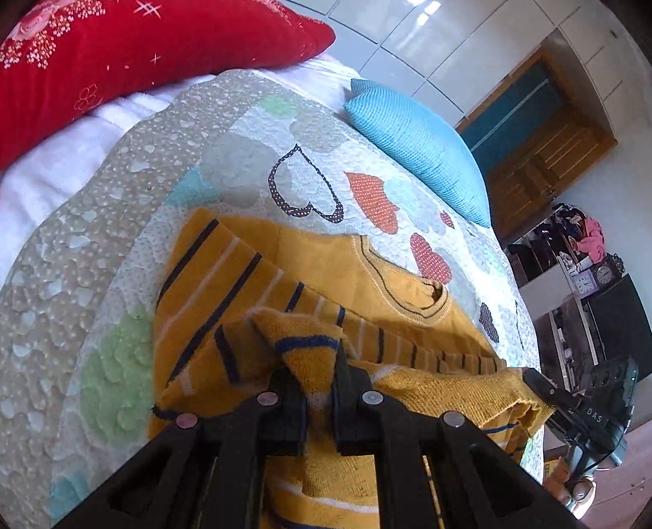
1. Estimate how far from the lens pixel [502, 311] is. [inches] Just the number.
17.9
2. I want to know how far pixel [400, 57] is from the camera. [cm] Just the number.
140.8
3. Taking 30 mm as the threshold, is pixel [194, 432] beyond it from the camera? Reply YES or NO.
YES
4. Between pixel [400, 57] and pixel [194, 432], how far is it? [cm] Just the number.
213.8
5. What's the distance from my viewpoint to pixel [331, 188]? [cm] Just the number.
34.5
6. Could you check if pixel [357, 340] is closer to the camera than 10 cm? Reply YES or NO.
NO
